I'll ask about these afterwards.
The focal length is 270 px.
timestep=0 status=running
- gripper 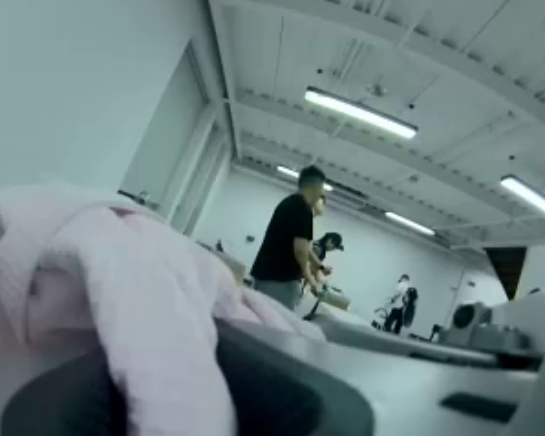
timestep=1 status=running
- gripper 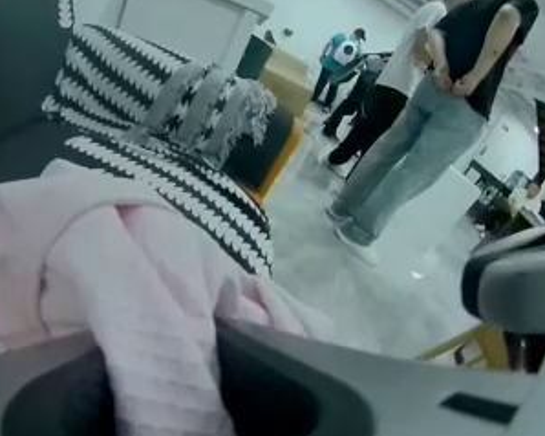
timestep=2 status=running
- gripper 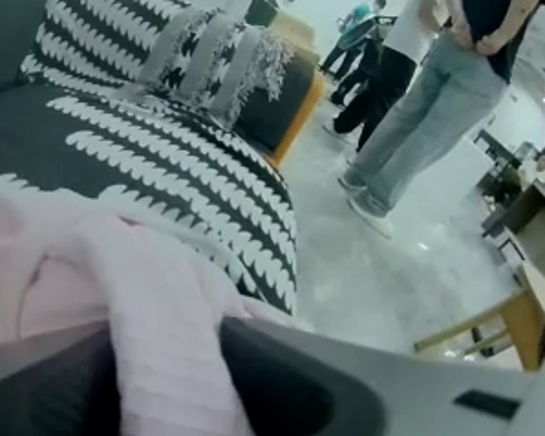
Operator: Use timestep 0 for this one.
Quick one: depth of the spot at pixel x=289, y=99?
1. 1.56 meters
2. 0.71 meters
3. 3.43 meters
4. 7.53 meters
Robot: 3.
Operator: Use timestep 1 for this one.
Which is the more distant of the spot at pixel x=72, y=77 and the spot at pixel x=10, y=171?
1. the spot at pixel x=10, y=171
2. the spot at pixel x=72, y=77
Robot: 2.
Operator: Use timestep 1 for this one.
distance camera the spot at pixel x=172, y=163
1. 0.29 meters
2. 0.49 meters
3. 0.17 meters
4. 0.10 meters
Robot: 2.
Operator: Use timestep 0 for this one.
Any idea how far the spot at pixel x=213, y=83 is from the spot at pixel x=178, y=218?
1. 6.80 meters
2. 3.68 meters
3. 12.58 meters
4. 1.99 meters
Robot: 4.
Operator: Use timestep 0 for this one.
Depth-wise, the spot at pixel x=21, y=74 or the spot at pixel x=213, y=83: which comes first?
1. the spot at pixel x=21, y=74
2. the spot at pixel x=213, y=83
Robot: 1.
